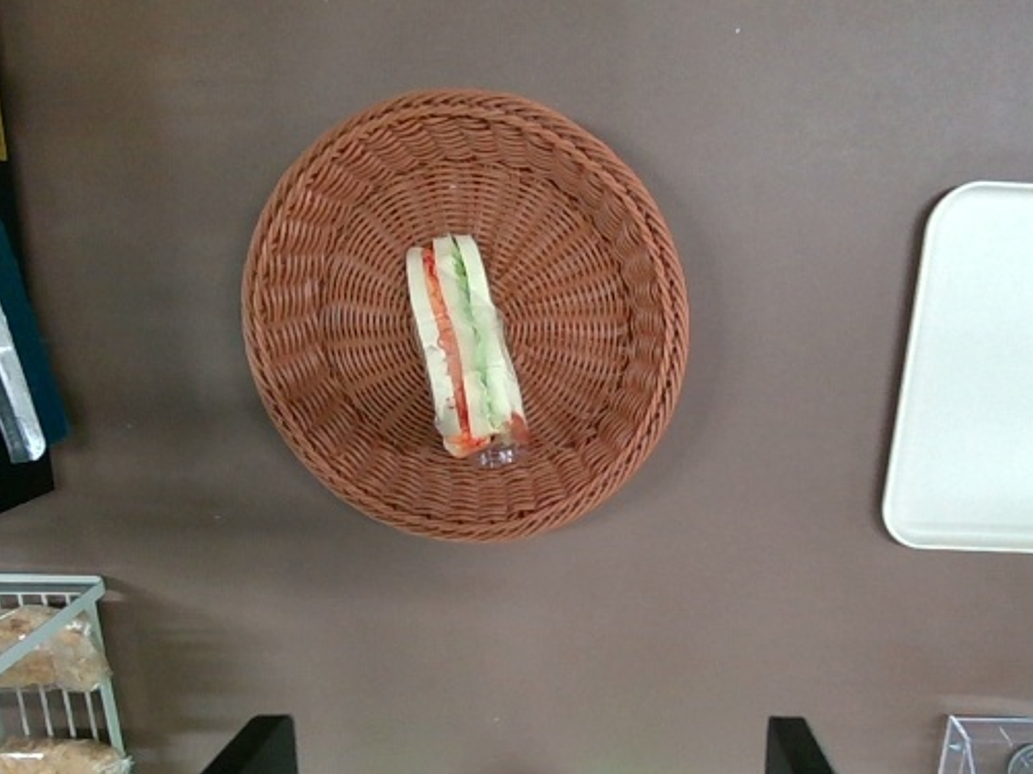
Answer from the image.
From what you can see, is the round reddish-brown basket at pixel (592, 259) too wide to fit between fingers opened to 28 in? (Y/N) N
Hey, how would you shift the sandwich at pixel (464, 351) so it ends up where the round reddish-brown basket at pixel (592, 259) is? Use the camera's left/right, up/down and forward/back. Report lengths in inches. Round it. right 3 in, then up 3 in, then forward 2 in
